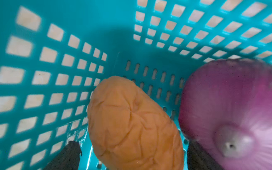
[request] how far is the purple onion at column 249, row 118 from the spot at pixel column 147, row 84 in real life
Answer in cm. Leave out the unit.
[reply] 7.9
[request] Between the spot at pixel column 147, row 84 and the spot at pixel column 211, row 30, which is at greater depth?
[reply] spot at pixel column 147, row 84
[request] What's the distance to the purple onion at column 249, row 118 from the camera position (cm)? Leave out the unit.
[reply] 7.5
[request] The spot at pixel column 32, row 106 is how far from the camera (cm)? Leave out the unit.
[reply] 6.5
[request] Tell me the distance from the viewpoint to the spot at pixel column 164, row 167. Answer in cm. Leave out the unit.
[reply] 8.4
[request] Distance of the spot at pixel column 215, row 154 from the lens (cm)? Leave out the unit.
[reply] 8.8
